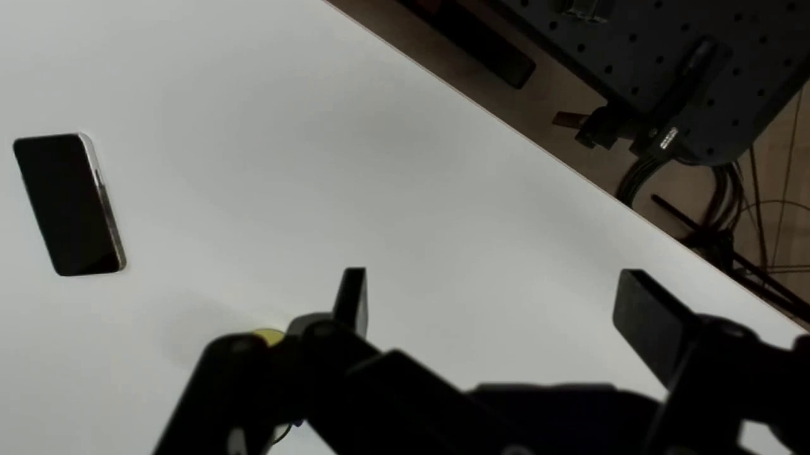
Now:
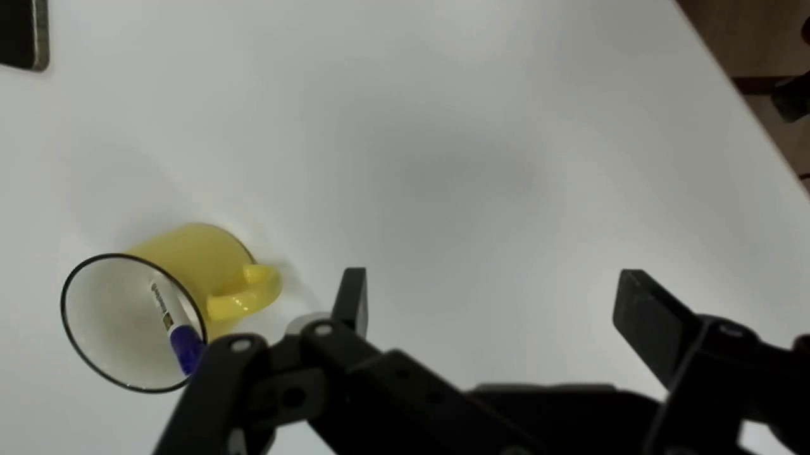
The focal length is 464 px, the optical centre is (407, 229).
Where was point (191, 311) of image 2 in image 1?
hidden
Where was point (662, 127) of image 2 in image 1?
[514, 185]
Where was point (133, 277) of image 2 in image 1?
hidden
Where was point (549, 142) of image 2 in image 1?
[454, 213]
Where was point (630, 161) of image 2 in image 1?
[504, 208]
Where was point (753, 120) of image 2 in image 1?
[563, 165]
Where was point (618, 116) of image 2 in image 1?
[488, 187]
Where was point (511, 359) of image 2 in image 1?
[481, 347]
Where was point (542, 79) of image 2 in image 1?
[436, 180]
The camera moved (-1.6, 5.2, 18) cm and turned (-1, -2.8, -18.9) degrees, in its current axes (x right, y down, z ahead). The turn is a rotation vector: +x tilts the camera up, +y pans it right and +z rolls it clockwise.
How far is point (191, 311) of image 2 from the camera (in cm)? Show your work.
Match in image 1: hidden, so can't triangulate
Estimated depth ≈ 33.9 cm
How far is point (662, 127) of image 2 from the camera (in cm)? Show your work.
Match in image 1: (514, 185)
Lens distortion: small
Without the rotation = (514, 185) rotated by (1, 2.8, 18.9) degrees = (548, 218)
Disparity in x = 548 − 662 = -114 px
Pixels from centre = 548 − 407 = 141 px
Depth = (focal length × move right − pixels from centre × move ahead) / disparity = (464 × (-1.6) − 141 × 18) / (-114) = (-742.4 − 2538) / (-114) = -3280.4 / (-114) = 28.8 cm
